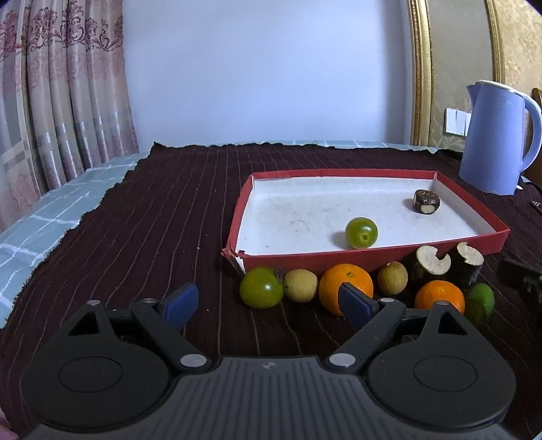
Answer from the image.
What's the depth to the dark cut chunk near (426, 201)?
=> Roughly 29.3 cm.
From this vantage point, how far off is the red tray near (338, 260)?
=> Roughly 20.1 cm.
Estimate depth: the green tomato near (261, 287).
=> Roughly 18.2 cm.
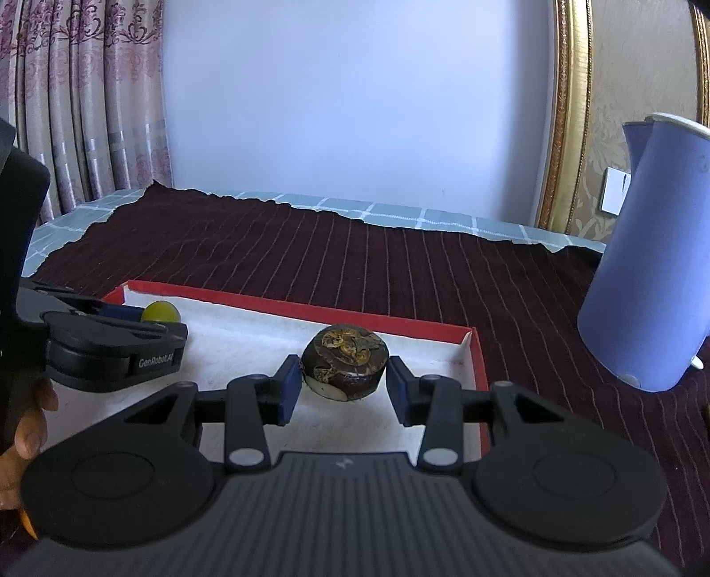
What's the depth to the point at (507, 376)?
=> Roughly 22.5 cm.
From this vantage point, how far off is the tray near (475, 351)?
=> Roughly 20.9 cm.
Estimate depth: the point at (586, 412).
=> Roughly 18.4 cm.
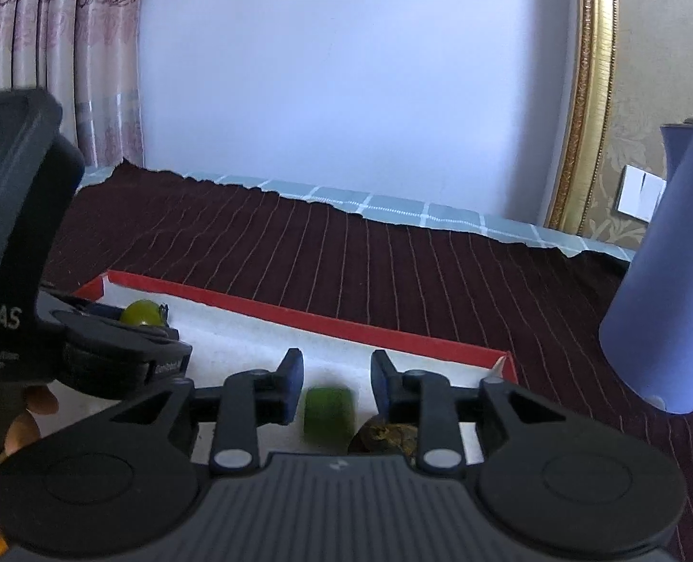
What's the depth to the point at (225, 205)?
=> Roughly 46.7 cm.
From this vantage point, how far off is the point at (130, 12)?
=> Roughly 75.0 cm.
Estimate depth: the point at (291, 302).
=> Roughly 29.9 cm.
